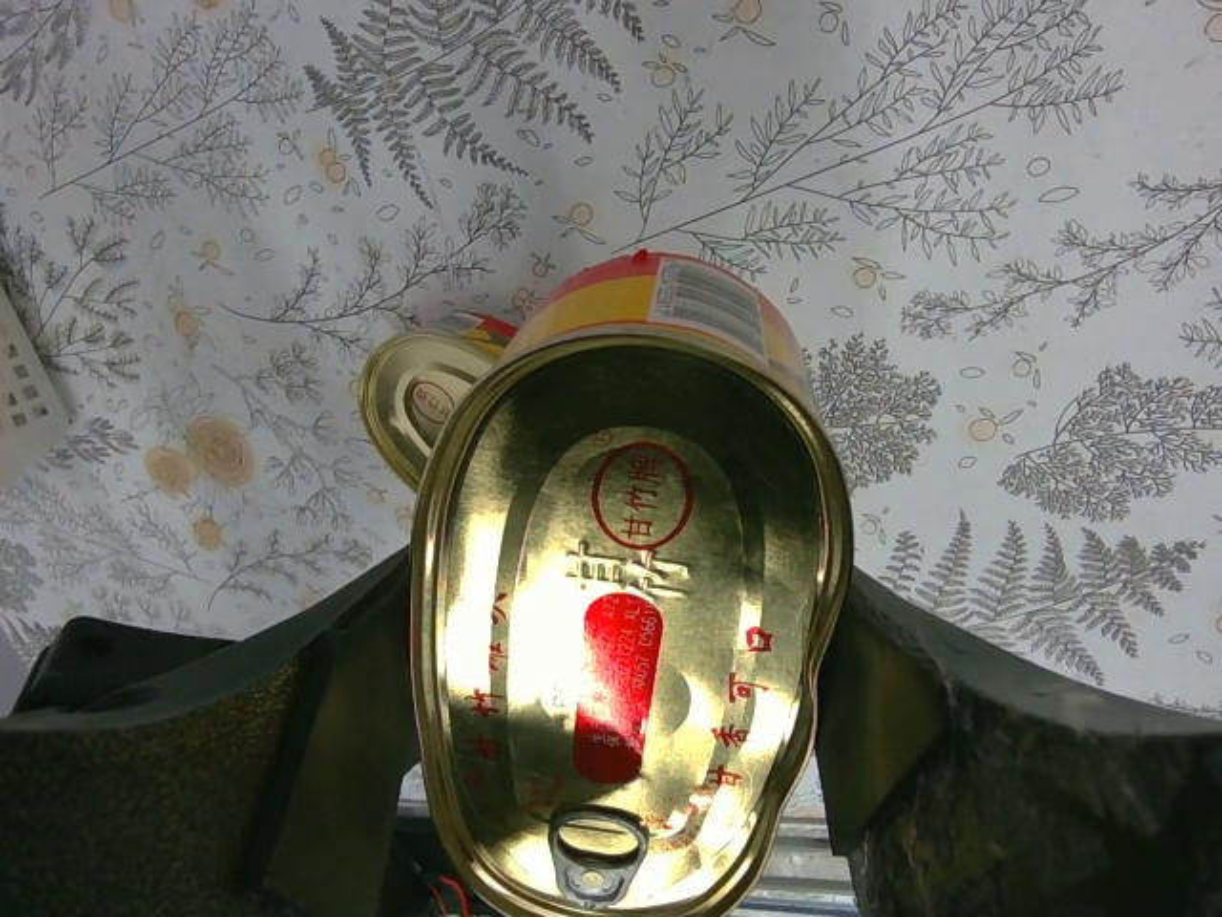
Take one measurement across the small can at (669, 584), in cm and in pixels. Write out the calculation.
Actual span ≈ 7.0 cm
Endpoints: (413, 584), (846, 584)
Span in the image = 846 - 413 = 433 px
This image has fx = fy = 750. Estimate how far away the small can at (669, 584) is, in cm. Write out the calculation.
Depth = focal length × actual span / span in the image = 750 × 7.0 / 433 = 12.1 cm
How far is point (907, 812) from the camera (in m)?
0.090
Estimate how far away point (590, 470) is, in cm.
11.3
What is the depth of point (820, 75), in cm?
24.4
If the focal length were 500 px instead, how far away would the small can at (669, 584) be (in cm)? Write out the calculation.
Depth = focal length × actual span / span in the image = 500 × 7.0 / 433 = 8.1 cm
